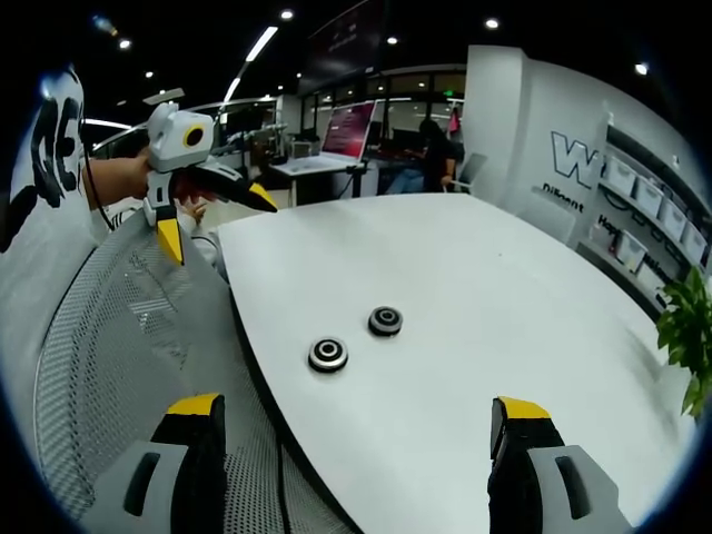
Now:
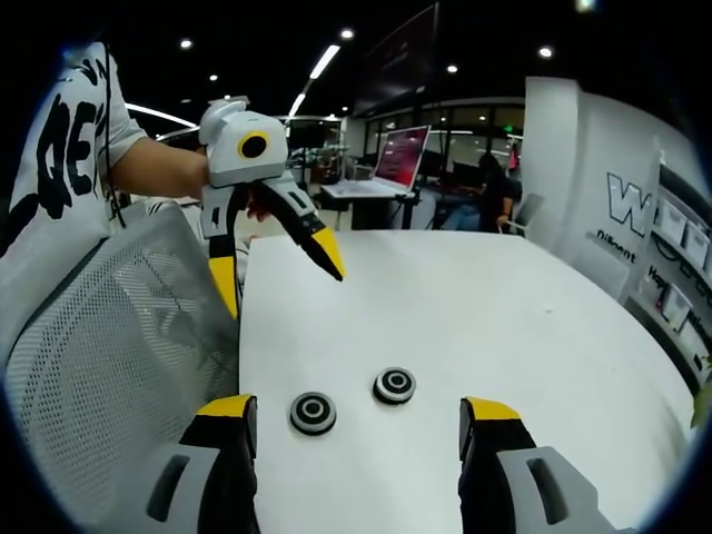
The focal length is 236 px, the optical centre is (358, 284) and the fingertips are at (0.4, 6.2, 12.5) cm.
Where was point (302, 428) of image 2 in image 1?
[321, 368]
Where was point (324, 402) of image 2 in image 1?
[336, 342]
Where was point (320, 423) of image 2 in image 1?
[337, 360]
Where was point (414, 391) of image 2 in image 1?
[402, 322]
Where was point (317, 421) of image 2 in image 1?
[334, 358]
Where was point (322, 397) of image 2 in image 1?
[333, 339]
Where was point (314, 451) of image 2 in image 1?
[336, 385]
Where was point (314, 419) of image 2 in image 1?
[331, 358]
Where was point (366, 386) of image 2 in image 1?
[362, 324]
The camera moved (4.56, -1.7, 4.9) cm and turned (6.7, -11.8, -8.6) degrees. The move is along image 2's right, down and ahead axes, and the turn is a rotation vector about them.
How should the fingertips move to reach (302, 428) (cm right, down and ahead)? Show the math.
Same point in image 1: (321, 368)
Lens distortion: too large to triangulate
Estimated depth ~ 17.8 cm
Right of the camera ~ -5.0 cm
Down from the camera ~ 12.9 cm
From the fingertips = (right, down, depth) - fingertips = (-5.0, 12.9, 17.8) - (0.4, 6.2, 12.5) = (-5.4, 6.7, 5.3) cm
Would closing now pinch that exact spot? no
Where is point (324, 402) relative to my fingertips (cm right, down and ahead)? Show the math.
Same point in image 1: (336, 342)
Lens distortion: small
Without the rotation = (336, 342) rotated by (-6.7, 11.8, 8.6) degrees = (374, 372)
Parallax in x = 374 - 324 = 50 px
Pixels from centre = 374 - 358 = 16 px
Depth = (focal length * move right - pixels from centre * move ahead) / parallax = (236 * 4.56 - 16 * 4.9) / 50 = (1076.16 - 78.4) / 50 = 997.76 / 50 = 20.0 cm
Right of the camera ~ -3.2 cm
Down from the camera ~ 11.1 cm
From the fingertips = (right, down, depth) - fingertips = (-3.2, 11.1, 20.0) - (0.4, 6.2, 12.5) = (-3.6, 4.9, 7.5) cm
Would closing now pinch that exact spot? no
